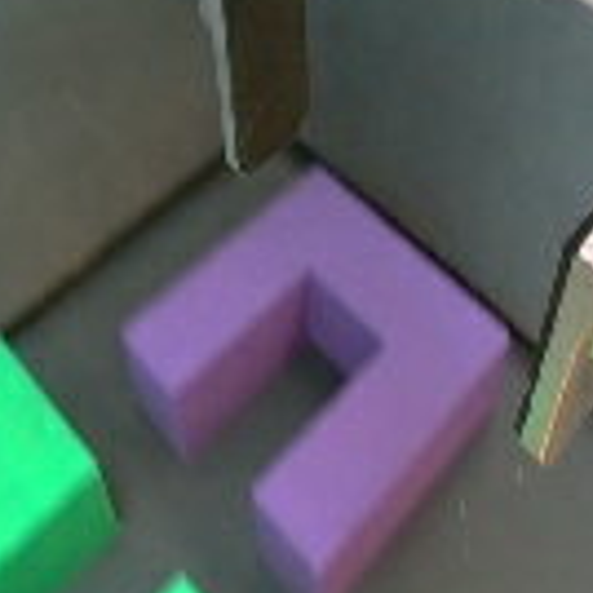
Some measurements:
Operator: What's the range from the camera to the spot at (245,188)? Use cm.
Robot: roughly 34 cm
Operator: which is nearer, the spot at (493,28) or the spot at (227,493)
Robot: the spot at (227,493)
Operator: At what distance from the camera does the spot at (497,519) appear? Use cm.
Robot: roughly 24 cm
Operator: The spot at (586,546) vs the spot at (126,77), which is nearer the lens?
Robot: the spot at (586,546)
